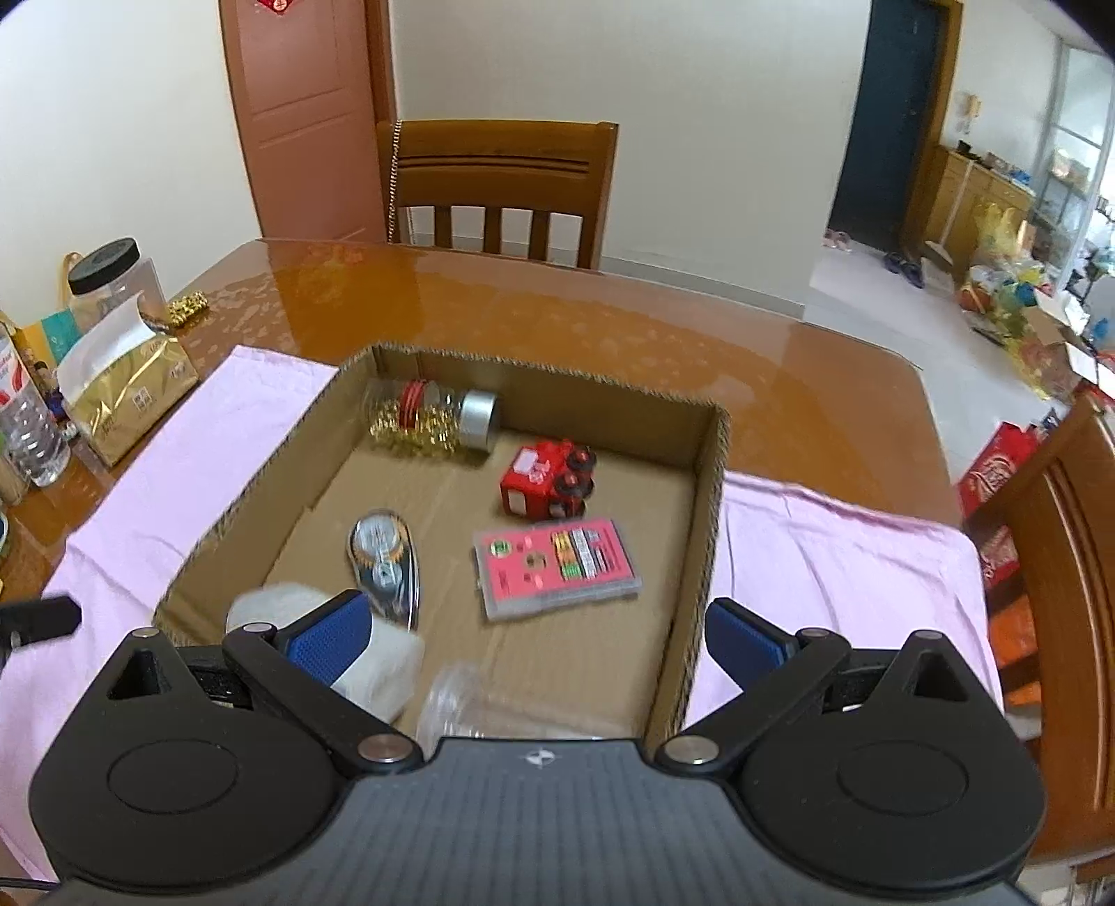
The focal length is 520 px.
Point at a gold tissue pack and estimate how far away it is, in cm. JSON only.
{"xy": [122, 391], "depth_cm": 35.2}
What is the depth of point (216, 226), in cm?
113.7
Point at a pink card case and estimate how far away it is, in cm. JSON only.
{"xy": [555, 569], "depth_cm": 27.9}
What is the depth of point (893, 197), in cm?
264.4
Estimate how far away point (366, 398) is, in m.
0.351
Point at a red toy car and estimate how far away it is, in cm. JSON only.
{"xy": [548, 478], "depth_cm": 30.5}
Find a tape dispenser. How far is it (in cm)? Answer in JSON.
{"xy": [384, 558], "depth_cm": 27.9}
